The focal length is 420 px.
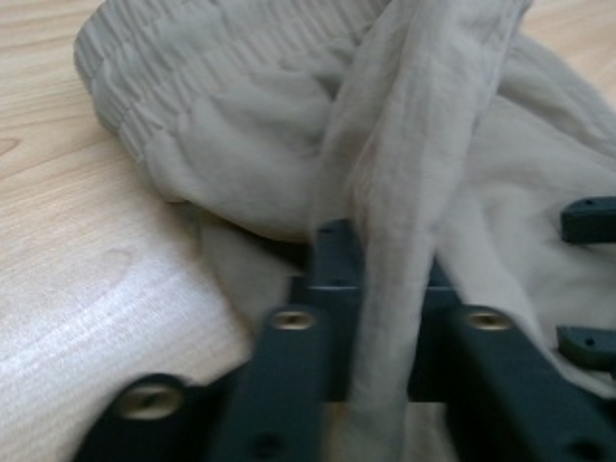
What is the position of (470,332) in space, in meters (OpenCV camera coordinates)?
(0.028, 0.017, 0.070)

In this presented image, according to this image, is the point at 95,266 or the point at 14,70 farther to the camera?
the point at 14,70

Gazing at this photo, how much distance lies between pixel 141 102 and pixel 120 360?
0.289 ft

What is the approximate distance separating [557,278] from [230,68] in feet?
0.543

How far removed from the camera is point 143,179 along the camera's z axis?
0.528 feet

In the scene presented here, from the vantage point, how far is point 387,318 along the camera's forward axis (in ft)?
0.266

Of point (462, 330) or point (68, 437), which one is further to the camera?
point (68, 437)

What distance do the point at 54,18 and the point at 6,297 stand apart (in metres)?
0.135

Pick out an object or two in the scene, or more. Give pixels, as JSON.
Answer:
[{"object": "cloth", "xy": [397, 239]}]

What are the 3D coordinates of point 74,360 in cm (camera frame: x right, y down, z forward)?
(-7.4, 4.1, 13.5)

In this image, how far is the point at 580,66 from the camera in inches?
10.24

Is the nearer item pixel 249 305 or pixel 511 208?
pixel 249 305

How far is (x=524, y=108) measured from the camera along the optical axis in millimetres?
220

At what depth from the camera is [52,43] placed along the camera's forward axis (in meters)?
0.191

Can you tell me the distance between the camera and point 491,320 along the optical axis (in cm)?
7.4

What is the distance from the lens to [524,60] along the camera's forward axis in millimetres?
224

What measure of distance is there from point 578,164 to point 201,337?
0.197 meters

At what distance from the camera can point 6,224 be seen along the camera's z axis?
5.94 inches
